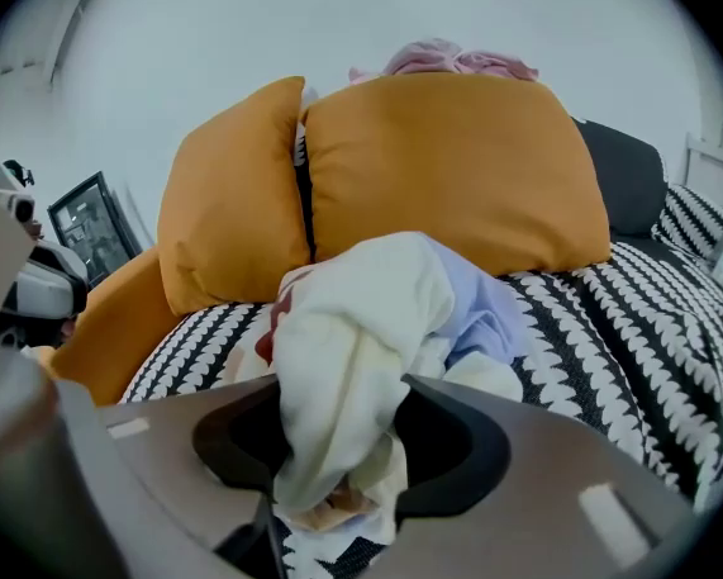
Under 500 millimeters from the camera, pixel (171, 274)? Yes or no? Yes
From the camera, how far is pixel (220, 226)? 244 millimeters
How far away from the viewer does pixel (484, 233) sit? 196 millimeters
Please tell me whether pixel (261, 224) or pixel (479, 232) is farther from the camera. Pixel (261, 224)
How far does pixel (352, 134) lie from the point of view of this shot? 215 millimeters
